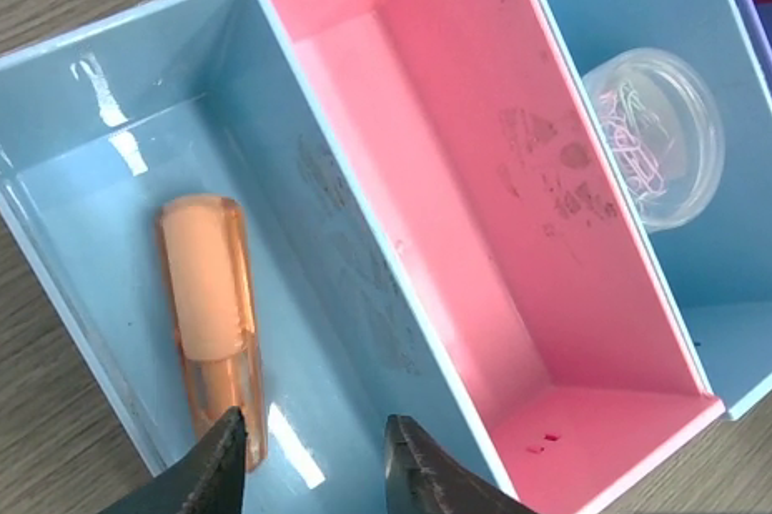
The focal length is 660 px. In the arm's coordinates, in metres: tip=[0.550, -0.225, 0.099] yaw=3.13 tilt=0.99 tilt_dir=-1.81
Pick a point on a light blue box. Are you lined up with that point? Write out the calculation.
Light blue box: at (102, 173)
Spot straight below the gripper: (256, 413)
Error right in the picture ≈ -0.050 m
Error up in the picture ≈ 0.074 m
Picture right, in the arm's axes = (cos(yaw), sin(yaw)) = (cos(3.13), sin(3.13)) = (-1.000, 0.012)
Picture up, in the arm's axes = (-sin(yaw), cos(yaw)) = (-0.012, -1.000)
Move = error right × picture right + error up × picture up = -0.050 × (-1.000, 0.012) + 0.074 × (-0.012, -1.000) = (0.049, -0.075) m
Target = tip + move = (0.550, -0.225) + (0.049, -0.075) = (0.599, -0.300) m
Distance to move = √(0.049² + (-0.075)²) = 0.090 m
Lined up (within 0.02 m)? 0.090 ≥ 0.02, so no
